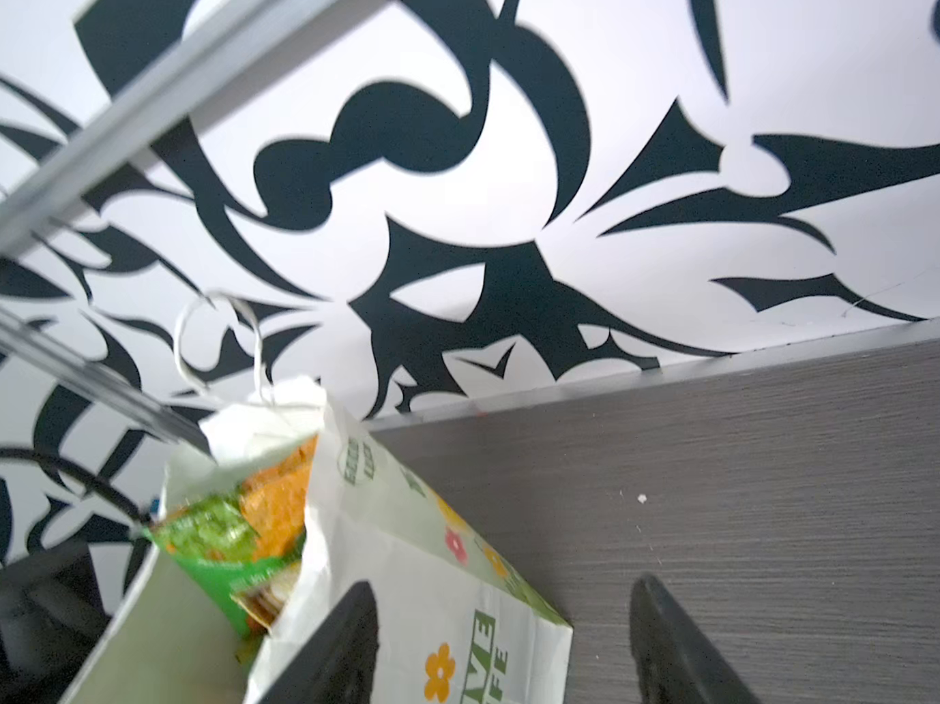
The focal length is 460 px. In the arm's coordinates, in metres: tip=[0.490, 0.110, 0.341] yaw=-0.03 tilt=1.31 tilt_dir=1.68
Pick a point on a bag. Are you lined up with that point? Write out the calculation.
Bag: pixel (416, 559)
Where the gripper would land, going straight down: below the image
Error right in the image ≈ -0.101 m
Error up in the image ≈ 0.062 m
Image right, in the arm's axes = (cos(yaw), sin(yaw)) = (cos(-0.03), sin(-0.03)) = (1.000, -0.030)
Image up, in the arm's axes = (-sin(yaw), cos(yaw)) = (0.030, 1.000)
Move = error right × image right + error up × image up = -0.101 × (1.000, -0.030) + 0.062 × (0.030, 1.000) = (-0.099, 0.065) m
Target = tip + move = (0.490, 0.110) + (-0.099, 0.065) = (0.391, 0.175) m
Distance to move = √((-0.099)² + 0.065²) = 0.118 m
Lined up (within 0.02 m)? 0.118 ≥ 0.02, so no
